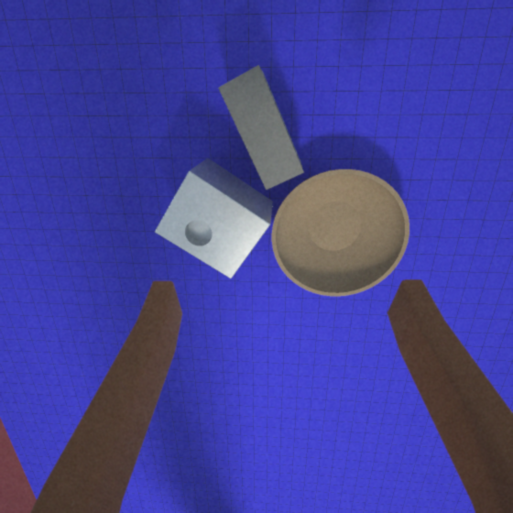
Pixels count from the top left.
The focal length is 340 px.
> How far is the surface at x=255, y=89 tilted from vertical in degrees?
About 90°.
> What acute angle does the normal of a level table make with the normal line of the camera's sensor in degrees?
About 25°.
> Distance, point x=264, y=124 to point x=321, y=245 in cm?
About 12 cm.
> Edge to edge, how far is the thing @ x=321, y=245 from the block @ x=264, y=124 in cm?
About 1 cm.
